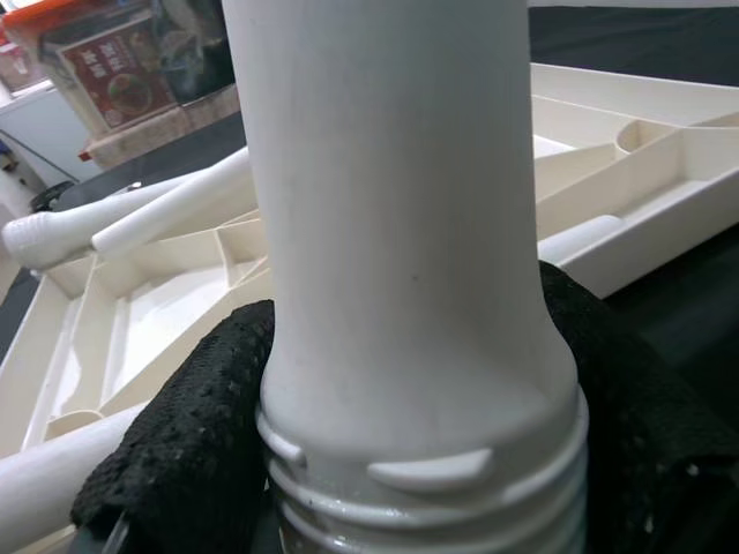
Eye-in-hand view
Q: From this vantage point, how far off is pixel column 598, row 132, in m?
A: Maybe 0.312 m.
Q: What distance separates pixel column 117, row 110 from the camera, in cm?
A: Its depth is about 99.6 cm.
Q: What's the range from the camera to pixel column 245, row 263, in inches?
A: About 13.4 in.
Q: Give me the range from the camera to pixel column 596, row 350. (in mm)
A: Maybe 67 mm.
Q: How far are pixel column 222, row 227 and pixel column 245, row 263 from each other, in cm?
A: approx 3.4 cm
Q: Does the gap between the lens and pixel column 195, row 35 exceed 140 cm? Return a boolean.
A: false
